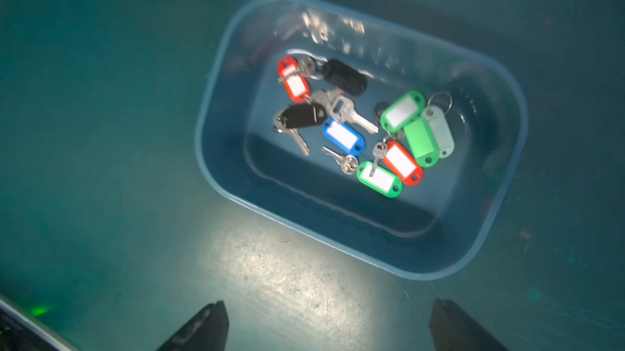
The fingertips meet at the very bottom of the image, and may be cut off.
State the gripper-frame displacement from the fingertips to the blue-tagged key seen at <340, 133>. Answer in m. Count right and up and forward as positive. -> [0.011, 0.025, 0.184]
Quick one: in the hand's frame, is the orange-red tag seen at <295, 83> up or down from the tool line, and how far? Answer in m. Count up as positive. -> 0.068
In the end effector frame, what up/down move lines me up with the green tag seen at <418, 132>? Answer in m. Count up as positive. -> 0.029
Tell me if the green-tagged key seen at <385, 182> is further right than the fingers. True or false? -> true
